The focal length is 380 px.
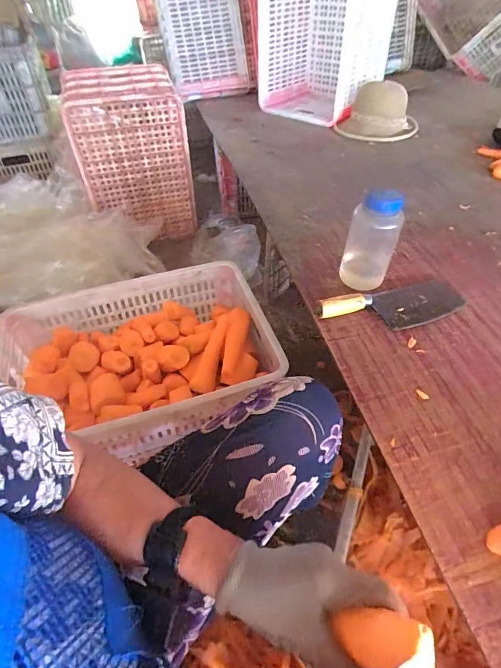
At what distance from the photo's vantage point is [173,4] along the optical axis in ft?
4.706

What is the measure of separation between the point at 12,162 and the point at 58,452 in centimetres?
146.1

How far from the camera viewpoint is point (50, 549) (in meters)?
0.279

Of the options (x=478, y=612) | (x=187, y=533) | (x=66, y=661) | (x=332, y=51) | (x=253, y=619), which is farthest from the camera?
(x=332, y=51)

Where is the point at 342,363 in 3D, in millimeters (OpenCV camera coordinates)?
(139, 45, 580)

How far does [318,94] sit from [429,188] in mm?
783

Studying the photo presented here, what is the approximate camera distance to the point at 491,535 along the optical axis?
40.4cm

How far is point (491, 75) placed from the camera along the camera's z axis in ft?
5.206

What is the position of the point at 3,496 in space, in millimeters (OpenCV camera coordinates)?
(-171, 113, 265)

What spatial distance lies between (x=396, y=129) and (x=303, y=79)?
480mm

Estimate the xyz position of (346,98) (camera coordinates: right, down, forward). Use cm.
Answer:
(31.7, -78.1, 126.6)

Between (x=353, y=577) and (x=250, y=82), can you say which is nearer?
(x=353, y=577)

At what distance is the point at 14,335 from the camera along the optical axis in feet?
2.463

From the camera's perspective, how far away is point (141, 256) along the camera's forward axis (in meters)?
1.161

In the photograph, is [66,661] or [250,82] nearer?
[66,661]

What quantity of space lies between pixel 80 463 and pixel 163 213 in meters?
1.074

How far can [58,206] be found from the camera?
1.183 metres

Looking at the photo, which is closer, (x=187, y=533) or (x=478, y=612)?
(x=187, y=533)

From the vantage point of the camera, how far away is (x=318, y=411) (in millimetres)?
438

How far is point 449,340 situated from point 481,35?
1.457 meters

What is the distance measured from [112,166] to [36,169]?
45.1cm

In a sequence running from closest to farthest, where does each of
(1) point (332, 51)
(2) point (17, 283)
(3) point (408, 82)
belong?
(2) point (17, 283) < (1) point (332, 51) < (3) point (408, 82)

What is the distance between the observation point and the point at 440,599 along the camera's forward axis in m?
0.565
